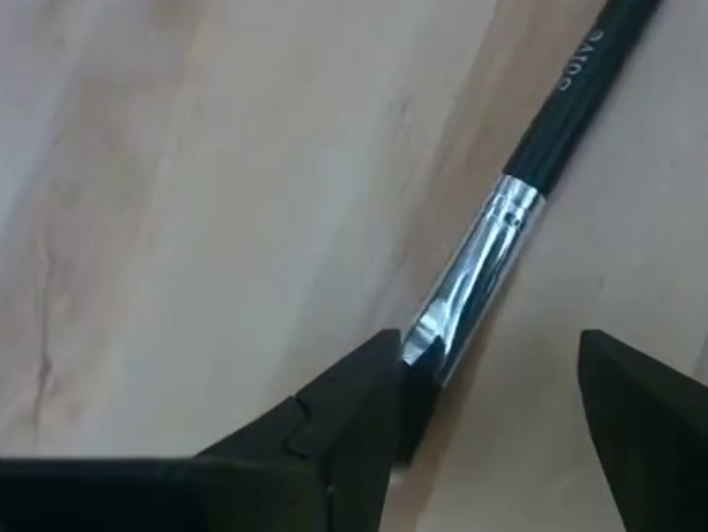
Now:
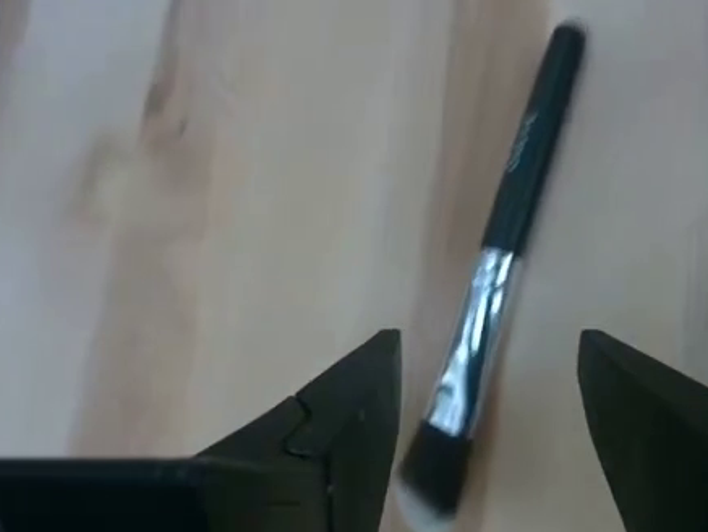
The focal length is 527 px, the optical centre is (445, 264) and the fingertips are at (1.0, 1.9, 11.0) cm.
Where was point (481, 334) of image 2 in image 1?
[482, 269]
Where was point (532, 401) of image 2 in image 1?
[521, 359]
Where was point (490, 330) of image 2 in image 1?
[493, 267]
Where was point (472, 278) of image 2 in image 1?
[485, 208]
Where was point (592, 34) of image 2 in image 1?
out of view
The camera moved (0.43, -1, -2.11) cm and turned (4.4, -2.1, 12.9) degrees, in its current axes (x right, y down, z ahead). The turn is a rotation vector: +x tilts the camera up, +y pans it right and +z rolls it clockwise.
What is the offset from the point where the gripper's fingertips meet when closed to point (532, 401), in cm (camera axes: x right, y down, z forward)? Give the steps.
Match in image 1: (521, 359)
Lens distortion: small
Corrected for the turn = (521, 359) rotated by (-4.4, 2.1, -12.9) degrees = (566, 380)
Shift in x = 566 − 532 = 34 px
Pixels from centre = 566 − 445 = 121 px
Depth = (focal length × move right − pixels from centre × move ahead) / shift = (527 × 0.43 − 121 × (-2.11)) / 34 = (226.61 − (-255.31)) / 34 = 481.92 / 34 = 14.2 cm
Right of the camera = (x − centre x) × depth / focal length = (532 − 445) × 14.2 / 527 = 2.3 cm
Down from the camera = (y − centre y) × depth / focal length = (401 − 264) × 14.2 / 527 = 3.7 cm
Offset = (right, down, depth) − fingertips = (2.3, 3.7, 14.2) − (1.0, 1.9, 11.0) = (1.3, 1.8, 3.2) cm
Between the fingers? no
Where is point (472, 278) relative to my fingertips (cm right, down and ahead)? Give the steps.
Match in image 1: (485, 208)
Lens distortion: small
Corrected for the turn = (485, 208) rotated by (-4.4, 2.1, -12.9) degrees = (495, 239)
Shift in y = 239 − 278 = -39 px
Pixels from centre = 239 − 264 = -25 px
Depth = (focal length × move down − pixels from centre × move ahead) / shift = (527 × (-1) − (-25) × (-2.11)) / (-39) = (-527 − 52.75) / (-39) = -579.75 / (-39) = 14.9 cm
Right of the camera = (x − centre x) × depth / focal length = (472 − 445) × 14.9 / 527 = 0.8 cm
Down from the camera = (y − centre y) × depth / focal length = (278 − 264) × 14.9 / 527 = 0.4 cm
Offset = (right, down, depth) − fingertips = (0.8, 0.4, 14.9) − (1.0, 1.9, 11.0) = (-0.2, -1.5, 3.9) cm
Between the fingers? no
